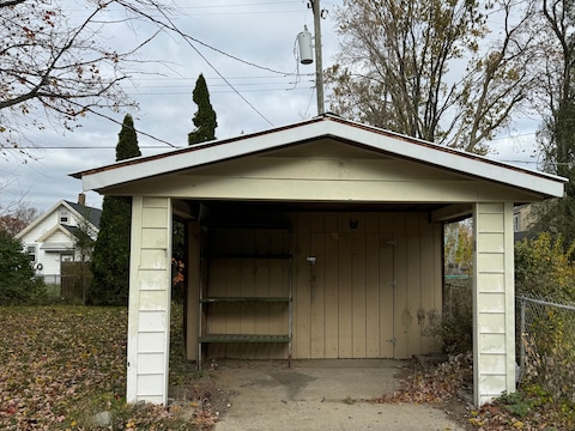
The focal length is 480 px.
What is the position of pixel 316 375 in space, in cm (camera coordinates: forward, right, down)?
(598, 37, 204)

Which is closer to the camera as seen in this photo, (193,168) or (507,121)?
(193,168)

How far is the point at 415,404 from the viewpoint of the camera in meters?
4.76

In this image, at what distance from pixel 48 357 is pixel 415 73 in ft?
46.9

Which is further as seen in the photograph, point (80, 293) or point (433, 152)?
point (80, 293)

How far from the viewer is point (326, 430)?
4129mm

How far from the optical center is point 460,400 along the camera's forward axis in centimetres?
474

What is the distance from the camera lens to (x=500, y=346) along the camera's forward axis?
14.7ft

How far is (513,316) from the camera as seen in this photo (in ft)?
14.7

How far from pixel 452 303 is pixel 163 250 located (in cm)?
422

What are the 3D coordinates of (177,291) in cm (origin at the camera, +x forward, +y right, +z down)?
(1364, -306, 215)

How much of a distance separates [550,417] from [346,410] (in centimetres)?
185

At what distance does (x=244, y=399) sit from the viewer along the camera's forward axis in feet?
16.7

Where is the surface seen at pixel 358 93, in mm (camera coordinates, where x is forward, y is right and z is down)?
(18224, 2721, -4589)

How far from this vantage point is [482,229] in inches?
182

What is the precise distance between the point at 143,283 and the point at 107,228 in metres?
10.9

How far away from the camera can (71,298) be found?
1498cm

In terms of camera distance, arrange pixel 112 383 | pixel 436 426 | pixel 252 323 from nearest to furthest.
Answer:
1. pixel 436 426
2. pixel 112 383
3. pixel 252 323

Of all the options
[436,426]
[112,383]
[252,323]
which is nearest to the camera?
[436,426]

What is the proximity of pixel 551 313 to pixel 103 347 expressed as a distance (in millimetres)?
6377

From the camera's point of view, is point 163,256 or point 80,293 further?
point 80,293

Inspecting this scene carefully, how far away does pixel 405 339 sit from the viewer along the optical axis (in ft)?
21.7

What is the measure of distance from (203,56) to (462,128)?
36.6ft
